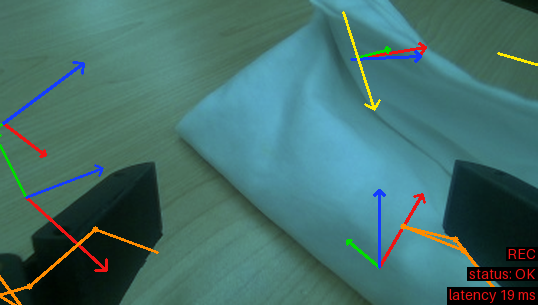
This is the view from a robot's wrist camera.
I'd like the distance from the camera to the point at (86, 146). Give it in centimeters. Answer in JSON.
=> {"estimate_cm": 16.2}
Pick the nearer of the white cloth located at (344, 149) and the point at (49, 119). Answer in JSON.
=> {"estimate": "white cloth located at (344, 149)"}
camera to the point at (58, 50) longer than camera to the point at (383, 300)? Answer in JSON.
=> {"estimate": true}
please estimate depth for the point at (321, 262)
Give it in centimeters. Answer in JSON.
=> {"estimate_cm": 13.4}
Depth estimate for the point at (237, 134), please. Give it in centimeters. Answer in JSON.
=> {"estimate_cm": 14.7}
